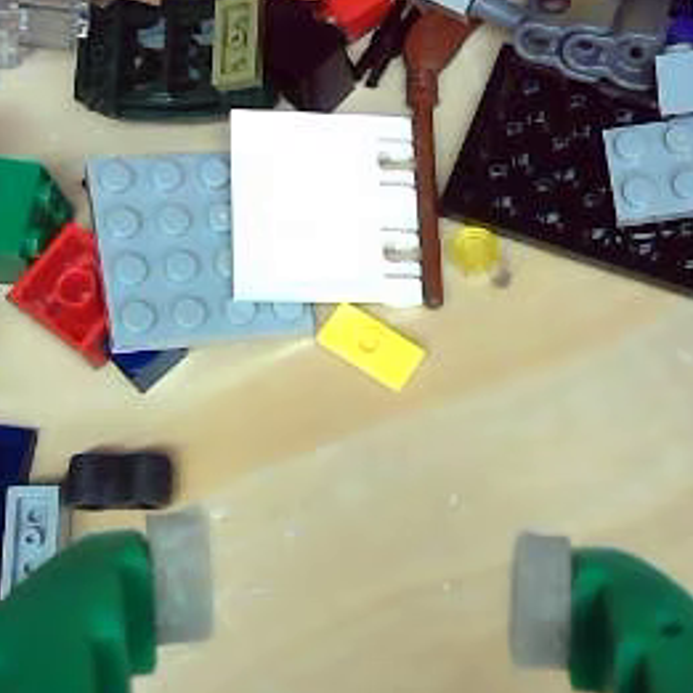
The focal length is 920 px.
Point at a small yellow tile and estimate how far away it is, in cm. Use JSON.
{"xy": [370, 346], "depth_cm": 19.6}
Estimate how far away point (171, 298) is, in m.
0.19
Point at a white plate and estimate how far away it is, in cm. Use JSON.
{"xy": [325, 205], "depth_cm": 19.5}
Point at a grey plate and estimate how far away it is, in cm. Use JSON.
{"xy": [171, 242], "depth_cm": 19.4}
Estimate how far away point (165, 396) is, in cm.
19.9
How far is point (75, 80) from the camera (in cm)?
20.4
